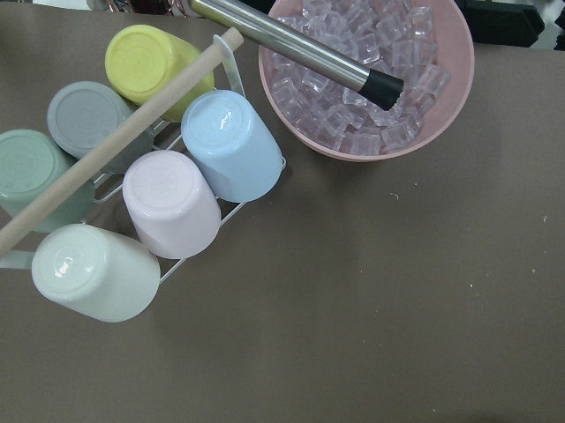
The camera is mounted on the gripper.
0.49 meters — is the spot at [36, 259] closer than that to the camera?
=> Yes
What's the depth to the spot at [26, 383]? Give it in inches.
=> 17 inches
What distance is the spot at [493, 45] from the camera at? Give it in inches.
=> 19 inches
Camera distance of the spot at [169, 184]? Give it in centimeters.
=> 31 centimeters
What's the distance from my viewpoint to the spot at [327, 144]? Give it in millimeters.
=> 429 millimeters
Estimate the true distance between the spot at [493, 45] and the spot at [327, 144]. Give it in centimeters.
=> 24 centimeters
